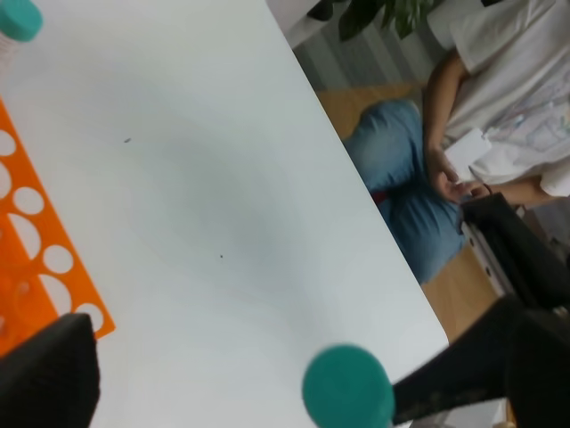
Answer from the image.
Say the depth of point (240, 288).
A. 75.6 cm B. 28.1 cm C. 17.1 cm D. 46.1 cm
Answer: D. 46.1 cm
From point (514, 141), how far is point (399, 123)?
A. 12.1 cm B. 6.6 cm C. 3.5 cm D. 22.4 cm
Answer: D. 22.4 cm
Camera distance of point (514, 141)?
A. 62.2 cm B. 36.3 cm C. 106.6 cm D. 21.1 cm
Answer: C. 106.6 cm
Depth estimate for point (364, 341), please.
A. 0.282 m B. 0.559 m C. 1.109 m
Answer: B. 0.559 m
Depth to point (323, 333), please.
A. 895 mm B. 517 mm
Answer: B. 517 mm
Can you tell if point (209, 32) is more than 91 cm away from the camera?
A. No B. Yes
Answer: A. No
